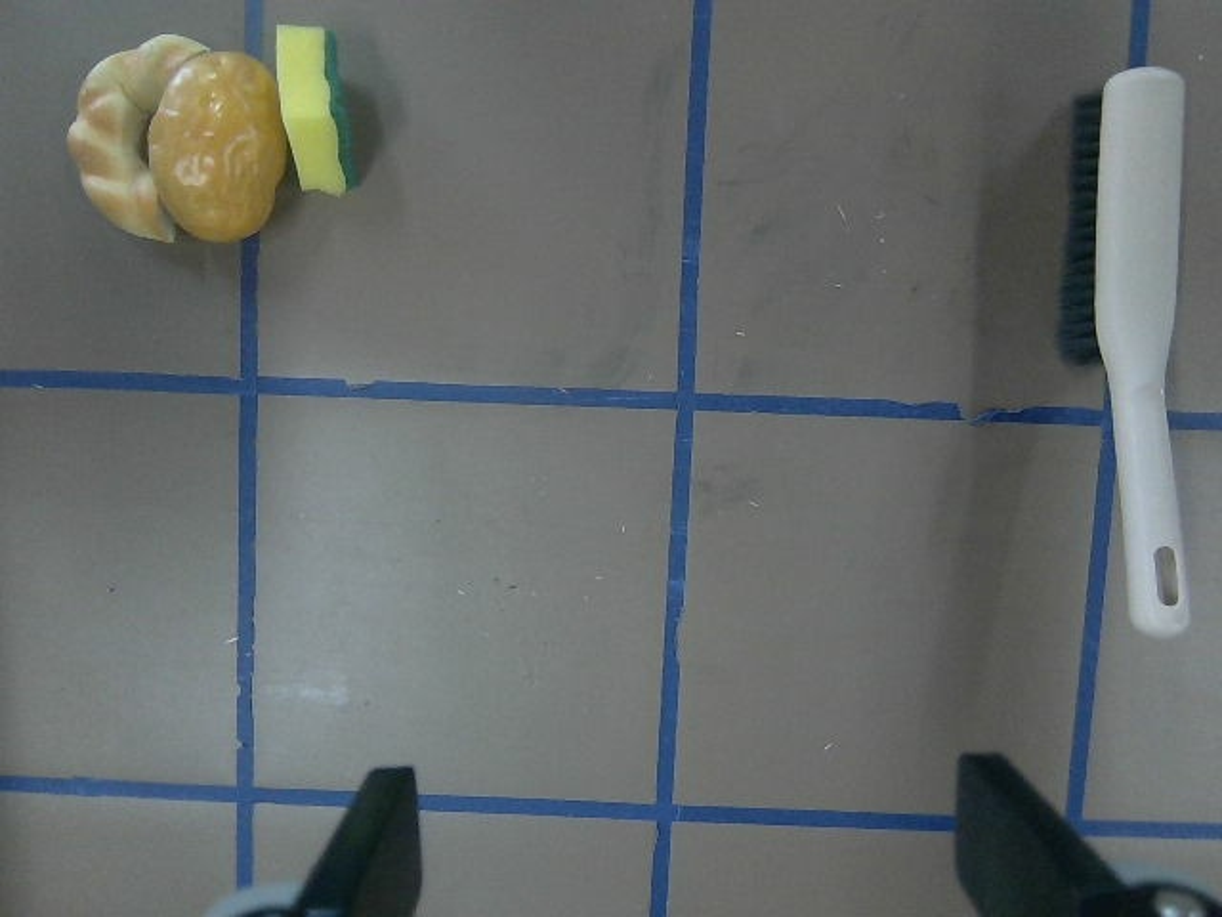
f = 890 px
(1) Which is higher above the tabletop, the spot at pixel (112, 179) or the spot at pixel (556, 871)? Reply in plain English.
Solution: Of the spot at pixel (112, 179) and the spot at pixel (556, 871), the spot at pixel (112, 179) is higher.
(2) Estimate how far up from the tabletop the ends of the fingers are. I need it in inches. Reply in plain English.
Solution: To bring its tips level with the tabletop, the hand must descend 13.3 inches.
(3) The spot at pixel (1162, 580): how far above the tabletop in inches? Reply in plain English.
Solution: Measured up from the tabletop, the spot at pixel (1162, 580) is at 2.7 inches.
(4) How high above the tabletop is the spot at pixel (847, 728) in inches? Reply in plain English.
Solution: The spot at pixel (847, 728) is 0.0 inches above the tabletop.
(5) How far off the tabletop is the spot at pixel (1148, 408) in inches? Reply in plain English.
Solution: Measured up from the tabletop, the spot at pixel (1148, 408) is at 2.5 inches.
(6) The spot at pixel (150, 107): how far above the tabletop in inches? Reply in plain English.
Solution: Measured up from the tabletop, the spot at pixel (150, 107) is at 1.0 inches.
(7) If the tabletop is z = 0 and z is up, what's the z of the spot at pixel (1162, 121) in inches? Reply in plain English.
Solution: Relative to the tabletop, the height of the spot at pixel (1162, 121) is 1.8 inches.
